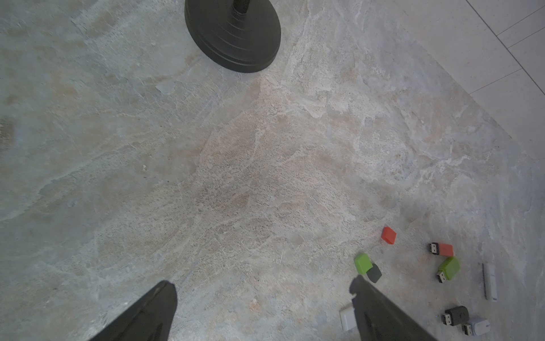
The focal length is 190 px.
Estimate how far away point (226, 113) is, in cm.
20.3
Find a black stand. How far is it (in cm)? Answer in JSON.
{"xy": [233, 30], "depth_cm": 20.9}
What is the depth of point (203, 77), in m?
0.201
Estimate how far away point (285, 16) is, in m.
0.260
